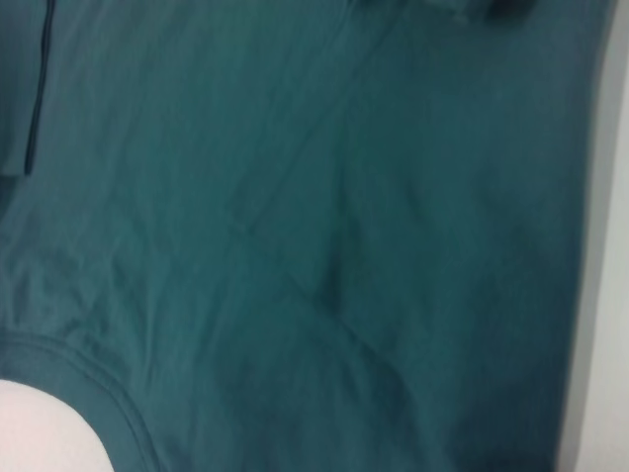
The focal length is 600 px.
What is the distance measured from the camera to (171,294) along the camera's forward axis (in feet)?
0.969

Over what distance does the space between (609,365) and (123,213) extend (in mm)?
247

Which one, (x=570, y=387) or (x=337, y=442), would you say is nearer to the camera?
(x=570, y=387)

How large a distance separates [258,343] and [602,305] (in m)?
0.136

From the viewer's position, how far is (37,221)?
372mm

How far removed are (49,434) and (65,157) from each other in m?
0.161

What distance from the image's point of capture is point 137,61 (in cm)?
34.7

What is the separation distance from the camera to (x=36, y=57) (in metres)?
0.405

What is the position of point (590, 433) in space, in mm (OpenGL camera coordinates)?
(89, -63, -193)

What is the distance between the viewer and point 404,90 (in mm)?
242

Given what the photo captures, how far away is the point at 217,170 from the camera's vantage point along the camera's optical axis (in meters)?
0.294

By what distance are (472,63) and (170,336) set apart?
0.600ft

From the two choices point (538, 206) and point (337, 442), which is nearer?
point (538, 206)

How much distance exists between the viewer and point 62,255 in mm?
350

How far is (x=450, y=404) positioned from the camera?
212mm

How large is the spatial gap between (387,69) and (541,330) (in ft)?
0.395

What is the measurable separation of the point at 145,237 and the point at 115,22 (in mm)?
144

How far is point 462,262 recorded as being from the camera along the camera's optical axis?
21.6 centimetres

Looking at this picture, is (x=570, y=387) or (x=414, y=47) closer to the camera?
(x=570, y=387)

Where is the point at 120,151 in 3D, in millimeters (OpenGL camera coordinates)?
(-109, 47, -340)

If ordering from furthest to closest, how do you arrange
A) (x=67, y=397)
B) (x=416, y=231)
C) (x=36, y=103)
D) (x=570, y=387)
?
(x=36, y=103) > (x=67, y=397) > (x=416, y=231) > (x=570, y=387)

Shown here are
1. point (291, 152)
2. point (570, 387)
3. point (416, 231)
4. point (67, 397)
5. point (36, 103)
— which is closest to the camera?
point (570, 387)

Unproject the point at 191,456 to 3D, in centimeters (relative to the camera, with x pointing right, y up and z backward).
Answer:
(-5.5, -9.8, -27.0)
